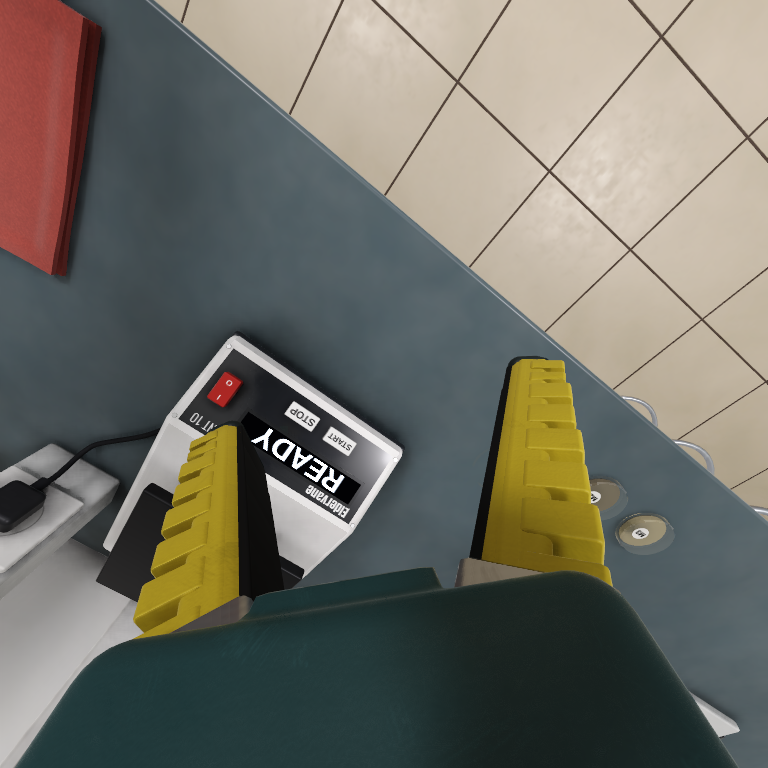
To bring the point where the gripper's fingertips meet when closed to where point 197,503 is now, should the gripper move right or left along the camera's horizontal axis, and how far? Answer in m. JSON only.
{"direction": "left", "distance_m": 0.048}

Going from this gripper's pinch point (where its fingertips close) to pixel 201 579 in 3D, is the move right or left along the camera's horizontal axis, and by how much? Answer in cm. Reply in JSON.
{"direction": "left", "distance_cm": 3.5}

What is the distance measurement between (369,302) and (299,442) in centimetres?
14.3

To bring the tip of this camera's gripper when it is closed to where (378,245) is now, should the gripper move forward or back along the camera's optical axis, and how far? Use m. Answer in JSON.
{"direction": "forward", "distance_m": 0.136}

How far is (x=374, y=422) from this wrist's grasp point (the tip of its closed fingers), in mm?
213

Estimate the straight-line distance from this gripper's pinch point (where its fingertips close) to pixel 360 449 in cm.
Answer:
19.1

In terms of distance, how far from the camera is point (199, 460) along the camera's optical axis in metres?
0.113

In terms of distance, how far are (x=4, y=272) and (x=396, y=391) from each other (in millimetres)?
400

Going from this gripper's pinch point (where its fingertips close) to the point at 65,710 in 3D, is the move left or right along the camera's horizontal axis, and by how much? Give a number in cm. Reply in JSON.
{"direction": "left", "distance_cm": 3.8}

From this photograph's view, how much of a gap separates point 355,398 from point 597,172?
3.340ft

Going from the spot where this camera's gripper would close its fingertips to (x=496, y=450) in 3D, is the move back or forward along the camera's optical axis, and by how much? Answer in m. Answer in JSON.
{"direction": "back", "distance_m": 0.054}

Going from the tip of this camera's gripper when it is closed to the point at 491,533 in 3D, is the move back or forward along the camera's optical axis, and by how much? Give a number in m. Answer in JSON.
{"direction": "back", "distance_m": 0.076}

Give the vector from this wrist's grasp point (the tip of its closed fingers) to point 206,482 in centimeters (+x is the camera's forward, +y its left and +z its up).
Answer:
(-4.0, 5.0, -1.5)

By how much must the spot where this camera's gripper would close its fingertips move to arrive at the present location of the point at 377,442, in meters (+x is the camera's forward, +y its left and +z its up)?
(0.188, 0.003, -0.043)

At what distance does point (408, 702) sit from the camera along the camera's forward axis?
0.116ft

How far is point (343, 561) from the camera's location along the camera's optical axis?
1.487 feet

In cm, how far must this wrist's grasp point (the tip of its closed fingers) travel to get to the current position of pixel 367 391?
19.7

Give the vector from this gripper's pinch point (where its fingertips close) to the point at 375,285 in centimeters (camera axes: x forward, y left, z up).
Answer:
(15.0, 0.4, 10.0)

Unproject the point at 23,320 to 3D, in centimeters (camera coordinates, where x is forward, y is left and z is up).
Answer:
(34.7, 37.4, 6.6)

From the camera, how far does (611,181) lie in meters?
0.911
